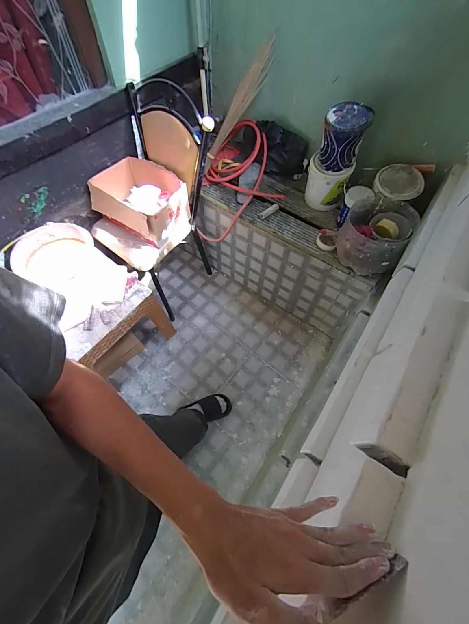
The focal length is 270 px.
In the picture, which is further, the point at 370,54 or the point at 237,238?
the point at 237,238

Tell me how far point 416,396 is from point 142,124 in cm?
127.8

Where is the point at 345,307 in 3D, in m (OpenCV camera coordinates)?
(0.507, -0.020, 1.258)

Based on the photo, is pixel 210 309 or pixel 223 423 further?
pixel 210 309

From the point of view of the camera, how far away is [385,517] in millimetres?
288

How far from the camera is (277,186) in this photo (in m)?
1.313

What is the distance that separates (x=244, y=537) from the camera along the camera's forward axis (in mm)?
252

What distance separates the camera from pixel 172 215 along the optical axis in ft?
3.672

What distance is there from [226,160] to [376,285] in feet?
2.964

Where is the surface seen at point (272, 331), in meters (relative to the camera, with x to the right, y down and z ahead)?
(0.216, 0.111, 1.545)

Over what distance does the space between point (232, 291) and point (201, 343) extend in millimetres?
379

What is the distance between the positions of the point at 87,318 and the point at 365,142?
1304 mm

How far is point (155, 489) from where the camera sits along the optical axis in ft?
0.913

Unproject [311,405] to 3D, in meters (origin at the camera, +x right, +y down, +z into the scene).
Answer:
(0.249, 0.304, 0.887)

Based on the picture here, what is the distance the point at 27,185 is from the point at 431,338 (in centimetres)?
123.8

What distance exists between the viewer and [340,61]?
0.963 metres

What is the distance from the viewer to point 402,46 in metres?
0.869

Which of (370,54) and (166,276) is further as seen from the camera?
(166,276)

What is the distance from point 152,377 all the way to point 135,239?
0.693 metres

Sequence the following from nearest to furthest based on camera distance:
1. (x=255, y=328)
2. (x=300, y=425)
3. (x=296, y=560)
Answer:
(x=296, y=560), (x=300, y=425), (x=255, y=328)

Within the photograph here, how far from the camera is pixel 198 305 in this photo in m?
1.608

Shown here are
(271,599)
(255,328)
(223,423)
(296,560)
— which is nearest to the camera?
(271,599)

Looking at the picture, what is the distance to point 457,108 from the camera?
34.61 inches
